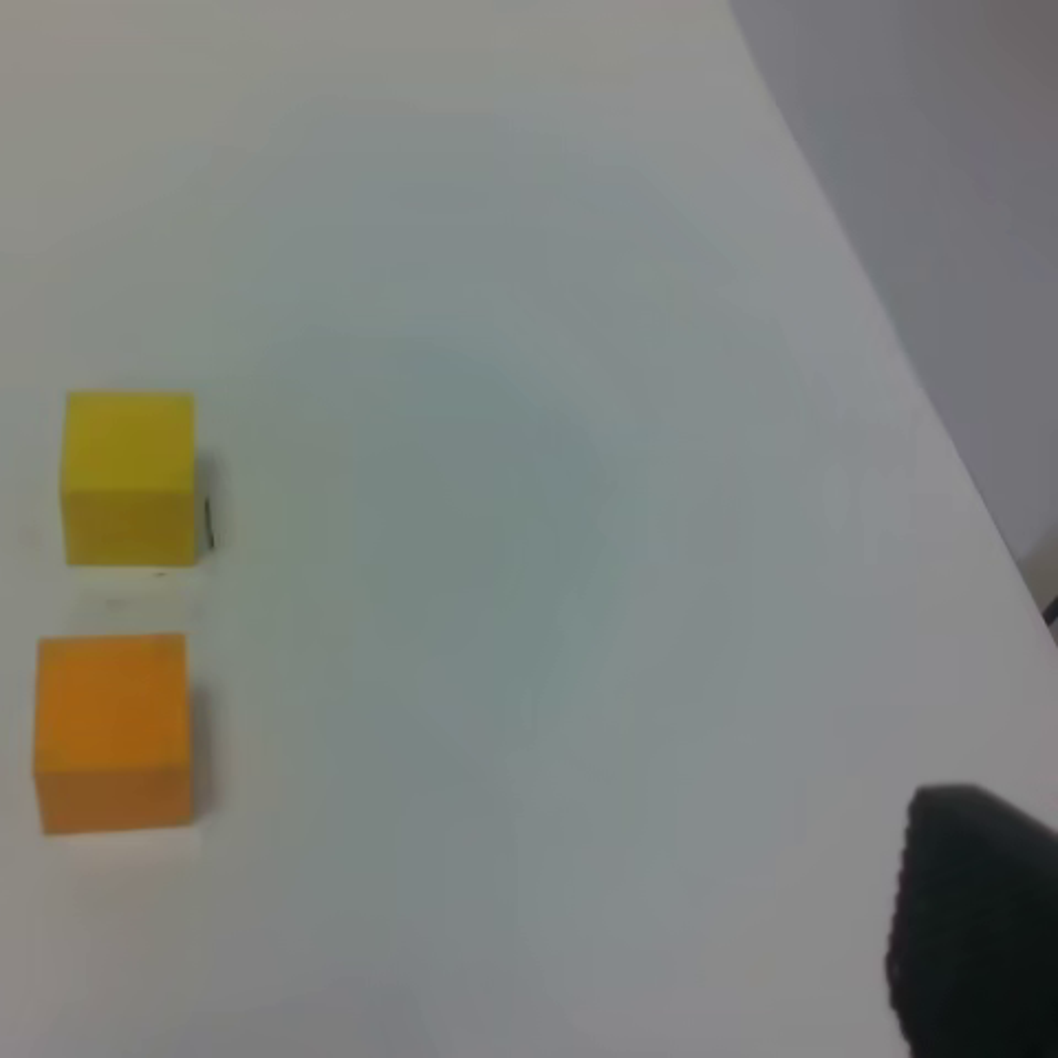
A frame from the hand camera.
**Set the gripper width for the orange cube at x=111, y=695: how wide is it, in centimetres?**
About 4.0 centimetres

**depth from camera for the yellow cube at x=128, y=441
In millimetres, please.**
About 415 millimetres

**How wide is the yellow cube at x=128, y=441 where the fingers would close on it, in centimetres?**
About 3.9 centimetres

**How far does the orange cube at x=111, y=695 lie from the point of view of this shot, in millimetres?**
About 358 millimetres

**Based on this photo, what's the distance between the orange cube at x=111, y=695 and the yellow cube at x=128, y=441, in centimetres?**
About 9.1 centimetres

